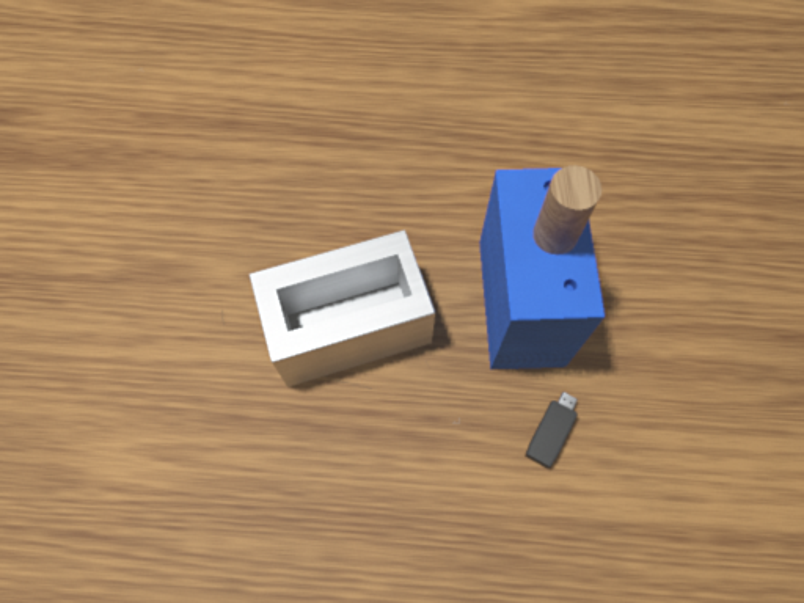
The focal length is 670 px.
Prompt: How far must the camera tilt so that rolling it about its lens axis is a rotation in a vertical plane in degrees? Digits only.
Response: 68

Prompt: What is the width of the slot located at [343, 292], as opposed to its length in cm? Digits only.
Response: 2

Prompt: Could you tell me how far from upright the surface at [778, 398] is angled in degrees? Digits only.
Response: 90

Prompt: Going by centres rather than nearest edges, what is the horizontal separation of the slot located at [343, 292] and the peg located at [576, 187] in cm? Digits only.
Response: 9

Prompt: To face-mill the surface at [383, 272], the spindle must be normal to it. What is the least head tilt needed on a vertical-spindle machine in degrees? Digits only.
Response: 90

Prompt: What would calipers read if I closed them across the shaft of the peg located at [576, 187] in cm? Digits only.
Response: 2

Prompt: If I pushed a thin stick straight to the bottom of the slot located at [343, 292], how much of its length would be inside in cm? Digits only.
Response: 3

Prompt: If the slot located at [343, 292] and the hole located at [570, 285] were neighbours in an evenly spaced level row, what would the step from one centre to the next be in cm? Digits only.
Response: 10

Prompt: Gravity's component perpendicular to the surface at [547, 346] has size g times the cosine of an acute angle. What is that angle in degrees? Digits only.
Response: 90

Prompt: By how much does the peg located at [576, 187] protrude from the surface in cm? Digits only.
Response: 4

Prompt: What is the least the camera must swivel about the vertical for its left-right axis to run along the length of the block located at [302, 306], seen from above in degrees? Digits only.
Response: 18

